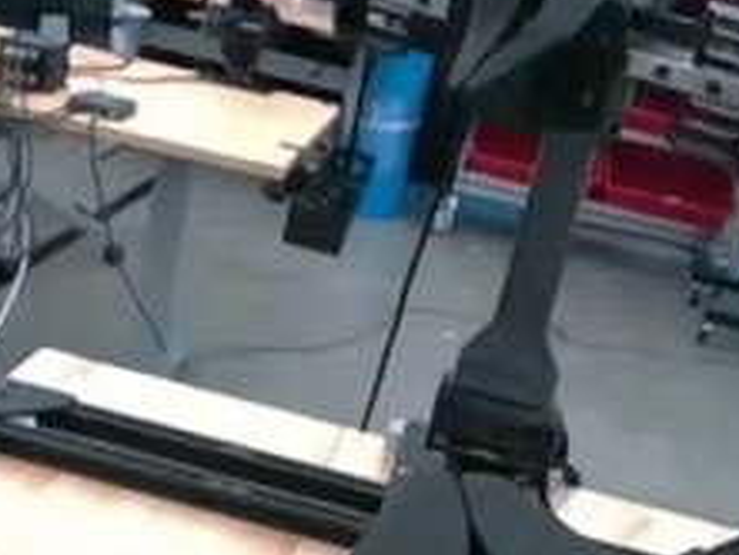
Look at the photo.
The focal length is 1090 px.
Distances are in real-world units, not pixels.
What is the Euclidean distance between the spot at pixel (135, 239) and the spot at pixel (496, 402)? around 3.14 meters
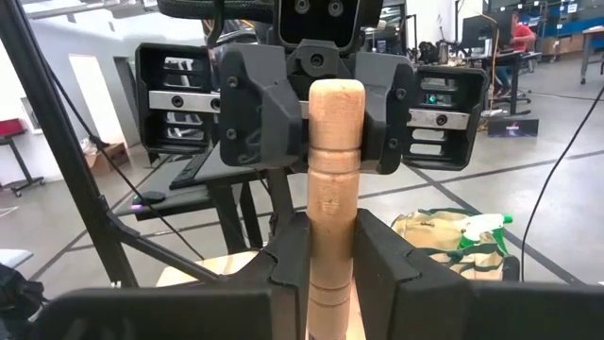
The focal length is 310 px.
What is the Euclidean distance between the spot at pixel (274, 27) and the spot at pixel (132, 284)? around 0.68 meters
